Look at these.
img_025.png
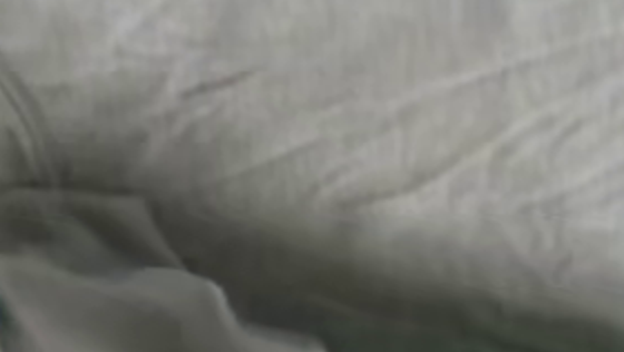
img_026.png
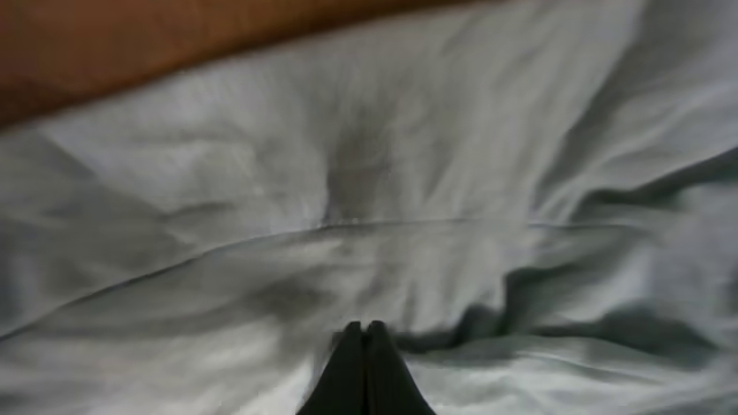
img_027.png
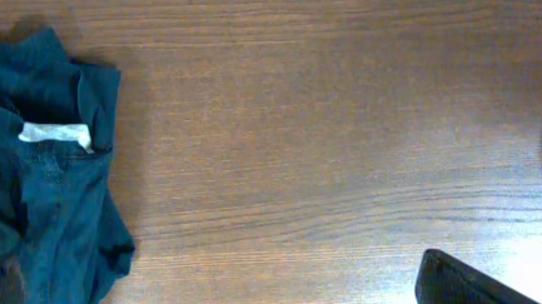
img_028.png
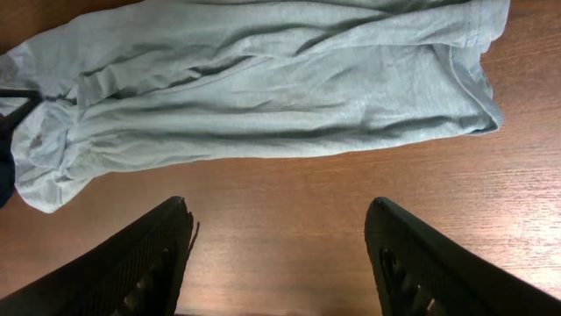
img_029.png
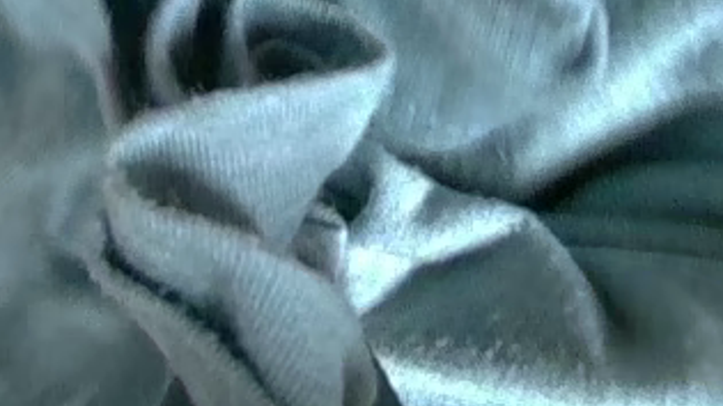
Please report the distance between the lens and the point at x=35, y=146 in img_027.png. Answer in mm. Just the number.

263

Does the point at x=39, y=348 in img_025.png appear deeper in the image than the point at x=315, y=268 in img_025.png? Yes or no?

No.

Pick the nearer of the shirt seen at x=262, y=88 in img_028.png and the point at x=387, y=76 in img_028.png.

point at x=387, y=76 in img_028.png

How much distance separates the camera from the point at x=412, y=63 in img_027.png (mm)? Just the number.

350

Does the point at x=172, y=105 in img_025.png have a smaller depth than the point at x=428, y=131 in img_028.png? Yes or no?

Yes.

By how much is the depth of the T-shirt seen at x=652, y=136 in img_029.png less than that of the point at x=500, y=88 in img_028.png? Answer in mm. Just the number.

116

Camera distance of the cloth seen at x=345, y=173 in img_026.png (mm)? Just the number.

110

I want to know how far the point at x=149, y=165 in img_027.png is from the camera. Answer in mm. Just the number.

339

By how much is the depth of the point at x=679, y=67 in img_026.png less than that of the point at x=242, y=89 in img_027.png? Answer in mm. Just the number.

221

